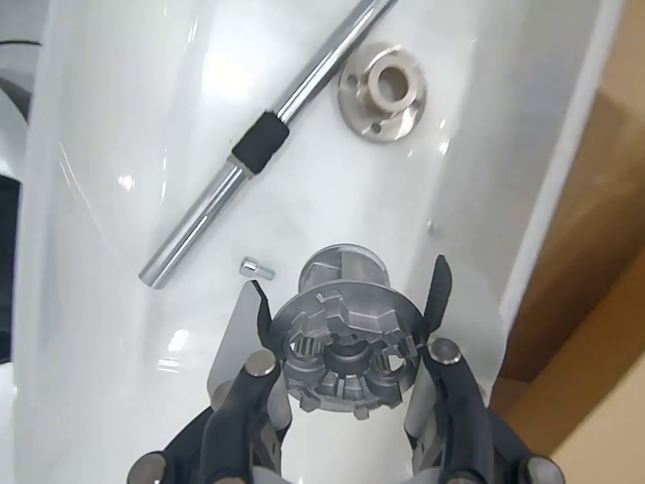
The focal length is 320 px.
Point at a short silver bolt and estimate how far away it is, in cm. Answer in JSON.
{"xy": [249, 268], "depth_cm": 21.4}
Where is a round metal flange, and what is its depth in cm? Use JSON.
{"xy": [383, 84], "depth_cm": 19.7}
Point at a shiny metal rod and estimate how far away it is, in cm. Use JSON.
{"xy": [320, 69], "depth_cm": 19.1}
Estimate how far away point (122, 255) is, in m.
0.20
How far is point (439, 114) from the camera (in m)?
0.22
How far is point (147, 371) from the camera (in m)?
0.21
